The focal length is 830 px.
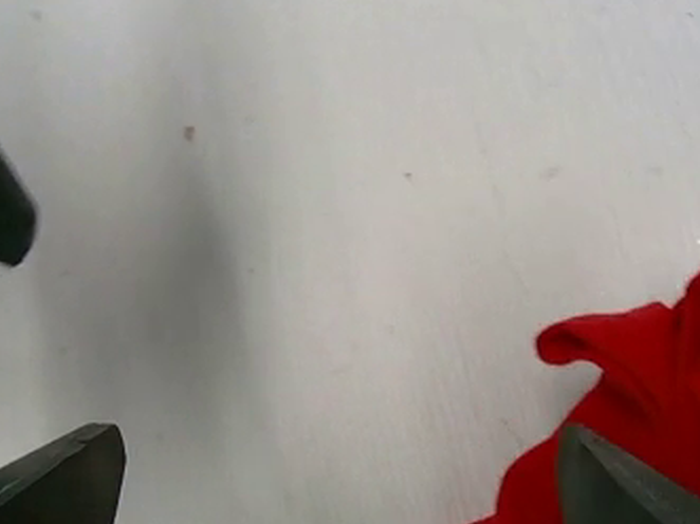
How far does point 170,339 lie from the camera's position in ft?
1.081

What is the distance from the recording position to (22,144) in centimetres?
39.5

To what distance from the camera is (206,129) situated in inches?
13.85

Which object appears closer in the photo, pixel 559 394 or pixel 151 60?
pixel 559 394

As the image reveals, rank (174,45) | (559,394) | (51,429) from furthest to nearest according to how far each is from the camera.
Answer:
(174,45) > (51,429) > (559,394)

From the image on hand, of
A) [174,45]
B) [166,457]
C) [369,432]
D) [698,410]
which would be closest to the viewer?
[698,410]

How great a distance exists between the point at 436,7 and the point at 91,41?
0.167 meters

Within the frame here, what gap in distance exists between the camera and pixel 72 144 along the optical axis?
1.251 feet

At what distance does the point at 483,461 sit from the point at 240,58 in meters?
0.195

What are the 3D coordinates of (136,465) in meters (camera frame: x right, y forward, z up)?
(-0.083, 0.319, -0.080)

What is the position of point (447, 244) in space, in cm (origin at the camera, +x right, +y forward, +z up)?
(3.4, 29.3, 0.6)

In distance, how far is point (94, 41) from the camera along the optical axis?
39.3cm

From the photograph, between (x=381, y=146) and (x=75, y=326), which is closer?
(x=381, y=146)

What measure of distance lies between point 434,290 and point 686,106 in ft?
0.334

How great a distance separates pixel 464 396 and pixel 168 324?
12.6 cm

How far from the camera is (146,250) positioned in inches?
13.65

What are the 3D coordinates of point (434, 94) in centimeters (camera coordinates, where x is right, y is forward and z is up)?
(3.1, 31.2, 6.1)

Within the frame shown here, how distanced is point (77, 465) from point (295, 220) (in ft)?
0.660

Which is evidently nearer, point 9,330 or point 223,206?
point 223,206

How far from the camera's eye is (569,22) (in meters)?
0.299

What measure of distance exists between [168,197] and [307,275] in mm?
77

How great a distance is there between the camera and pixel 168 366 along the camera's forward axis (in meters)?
0.326

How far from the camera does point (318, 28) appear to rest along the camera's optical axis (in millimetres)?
343
